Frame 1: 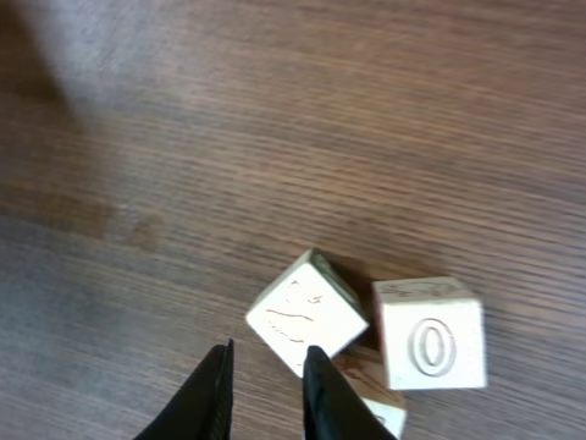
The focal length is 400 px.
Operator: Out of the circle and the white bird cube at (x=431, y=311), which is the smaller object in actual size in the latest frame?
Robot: the circle
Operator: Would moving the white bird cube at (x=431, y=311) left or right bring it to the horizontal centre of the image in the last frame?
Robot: left
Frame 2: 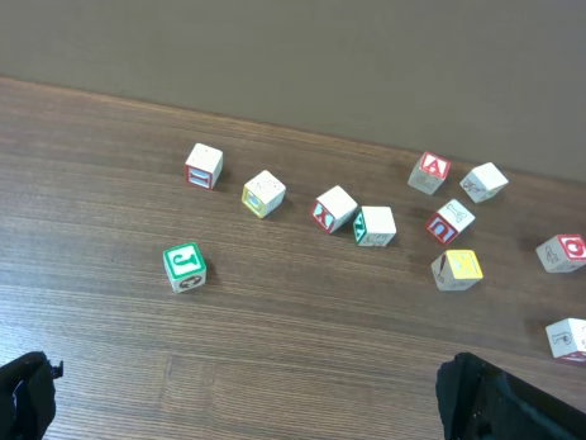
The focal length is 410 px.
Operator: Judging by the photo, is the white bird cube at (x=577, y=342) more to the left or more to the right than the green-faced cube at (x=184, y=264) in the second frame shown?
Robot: right
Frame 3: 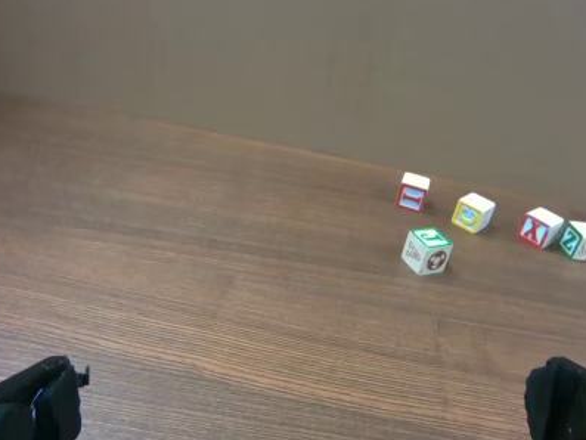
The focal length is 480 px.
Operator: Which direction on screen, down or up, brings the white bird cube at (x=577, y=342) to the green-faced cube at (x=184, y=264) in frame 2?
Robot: up
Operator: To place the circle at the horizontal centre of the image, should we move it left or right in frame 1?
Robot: left
